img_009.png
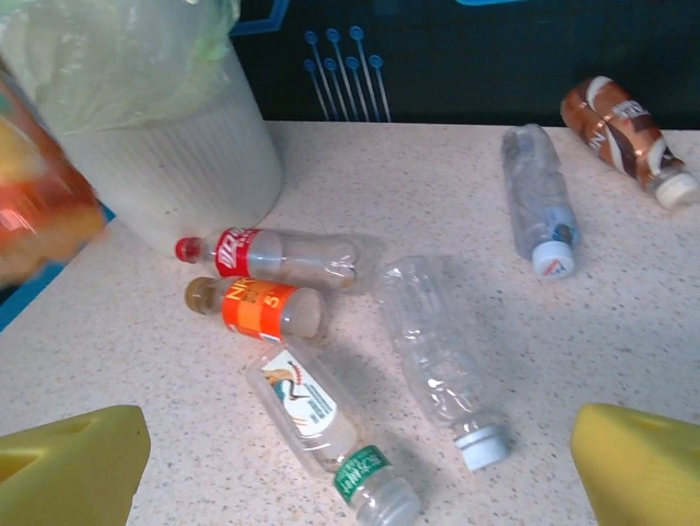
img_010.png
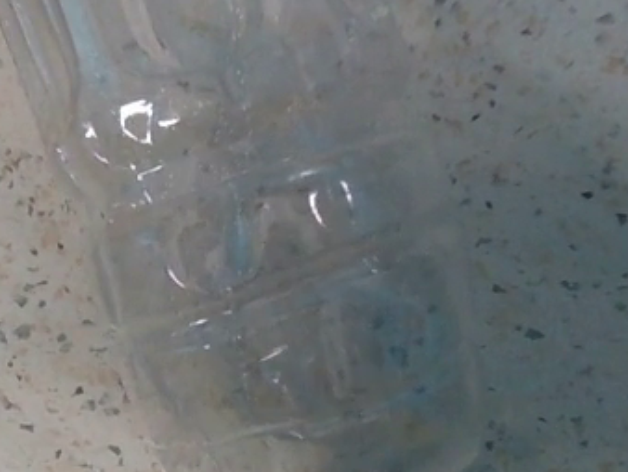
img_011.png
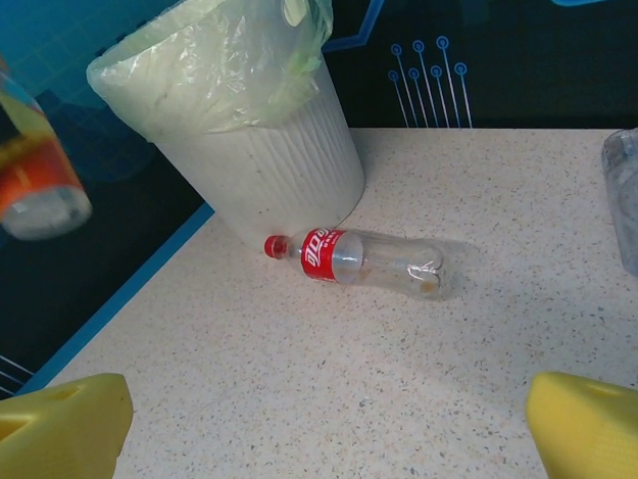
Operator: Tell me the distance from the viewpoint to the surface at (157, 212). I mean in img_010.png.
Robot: 104 mm
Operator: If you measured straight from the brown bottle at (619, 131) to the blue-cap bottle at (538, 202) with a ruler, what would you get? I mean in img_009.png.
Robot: 121 mm
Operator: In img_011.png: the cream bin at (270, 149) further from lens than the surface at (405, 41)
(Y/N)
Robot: N
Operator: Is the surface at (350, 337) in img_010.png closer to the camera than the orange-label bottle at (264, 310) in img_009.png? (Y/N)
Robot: Y
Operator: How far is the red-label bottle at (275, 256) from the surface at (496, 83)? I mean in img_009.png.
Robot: 346 mm
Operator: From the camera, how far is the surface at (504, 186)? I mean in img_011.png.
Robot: 476 mm
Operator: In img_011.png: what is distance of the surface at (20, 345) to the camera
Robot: 619 mm
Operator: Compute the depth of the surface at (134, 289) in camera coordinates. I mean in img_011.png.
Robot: 669 mm
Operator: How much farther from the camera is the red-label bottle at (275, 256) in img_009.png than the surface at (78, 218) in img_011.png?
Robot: 151 mm
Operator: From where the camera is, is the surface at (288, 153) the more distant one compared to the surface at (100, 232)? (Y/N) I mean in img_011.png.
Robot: N
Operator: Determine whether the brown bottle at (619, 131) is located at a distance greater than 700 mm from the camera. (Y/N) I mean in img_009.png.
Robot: N
